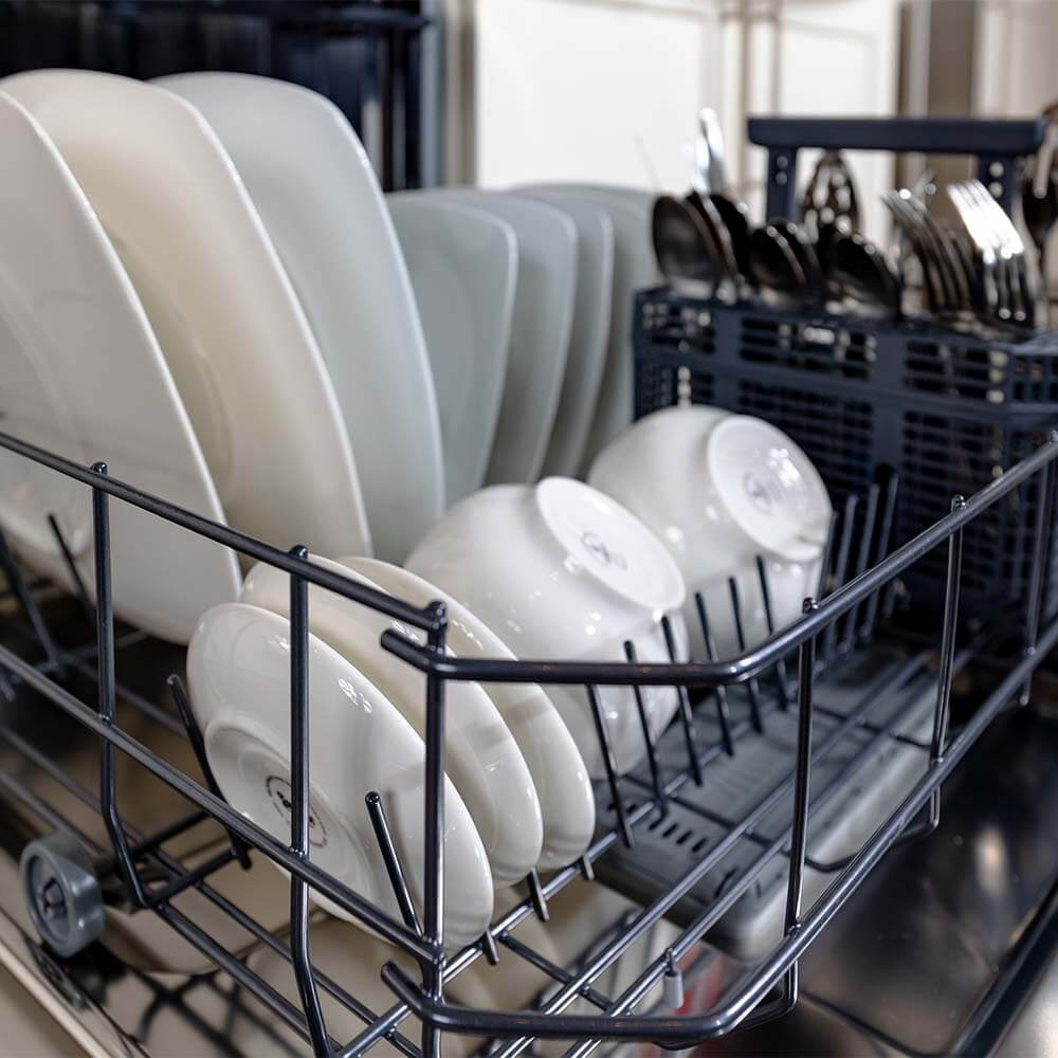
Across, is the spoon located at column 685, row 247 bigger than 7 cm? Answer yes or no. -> No
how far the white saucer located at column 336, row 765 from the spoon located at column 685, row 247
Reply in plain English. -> Best guess: 48.8 cm.
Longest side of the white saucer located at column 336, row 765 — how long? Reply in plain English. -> I make the white saucer located at column 336, row 765 about 15.7 cm.
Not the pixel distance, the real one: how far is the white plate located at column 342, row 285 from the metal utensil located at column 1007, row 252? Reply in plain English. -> Somewhere around 34.5 cm.
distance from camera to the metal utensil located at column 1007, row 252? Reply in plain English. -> About 93.0 cm.
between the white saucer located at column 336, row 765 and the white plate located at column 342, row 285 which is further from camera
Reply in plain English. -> The white plate sits farther back.
